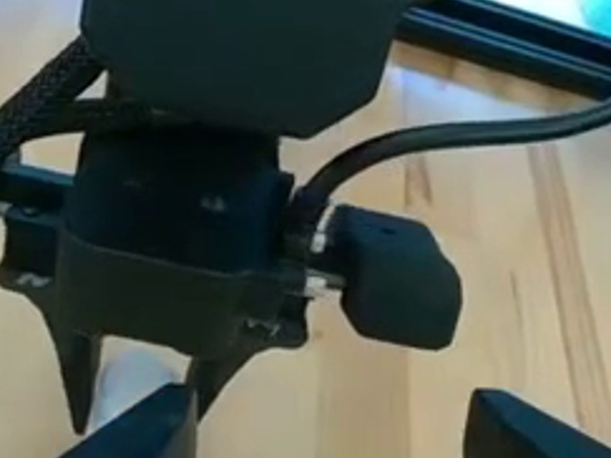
the surface at <556, 237> or the surface at <516, 363> in front: the surface at <516, 363>
the surface at <272, 441> camera distance: 14 inches
the surface at <589, 16> range from camera: 29 inches
farther item, the surface at <147, 323> vs the surface at <348, 84>: the surface at <147, 323>
the surface at <516, 363> / the surface at <556, 237> distance: 5 inches
est. distance the surface at <147, 323> to the surface at <589, 16>: 25 inches
distance the surface at <272, 441> to the surface at <348, 84>: 9 inches
